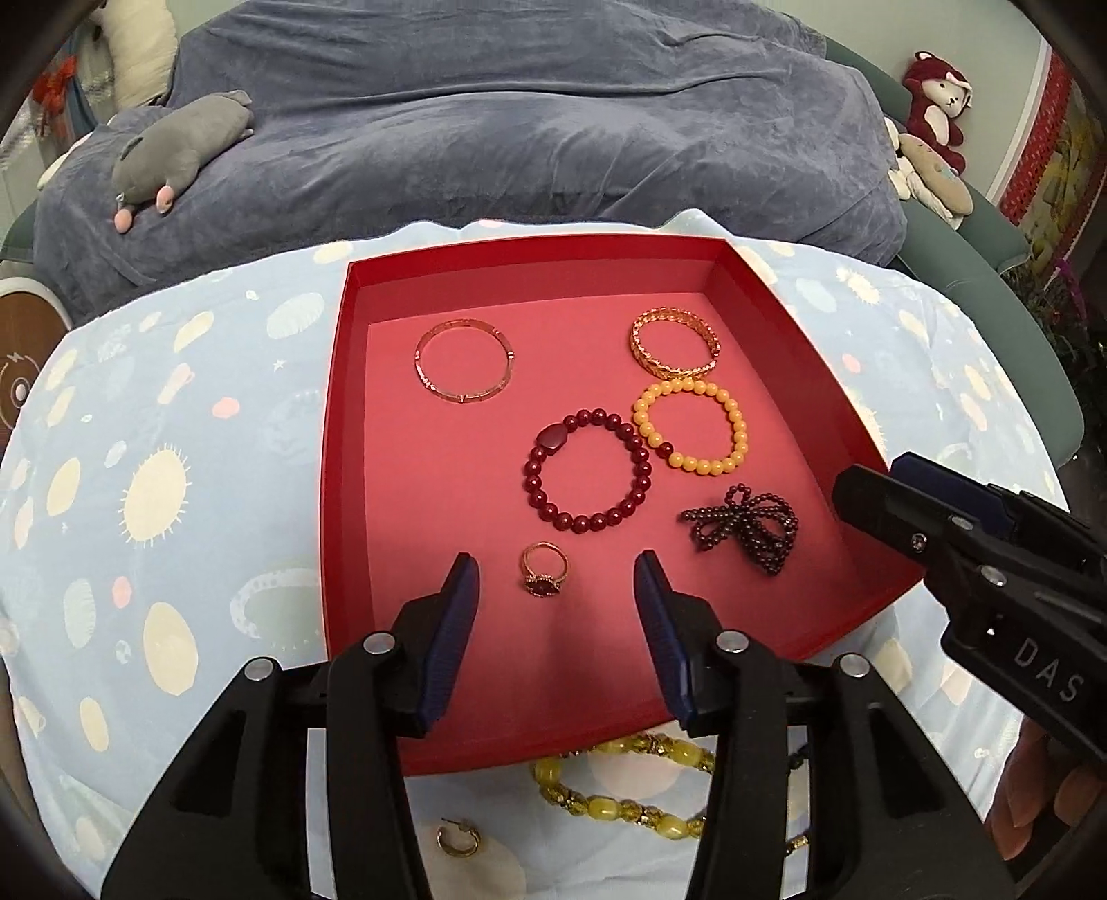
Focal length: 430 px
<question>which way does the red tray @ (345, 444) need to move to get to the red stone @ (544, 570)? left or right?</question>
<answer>right</answer>
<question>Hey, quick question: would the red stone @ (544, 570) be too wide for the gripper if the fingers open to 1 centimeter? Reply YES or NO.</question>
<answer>YES</answer>
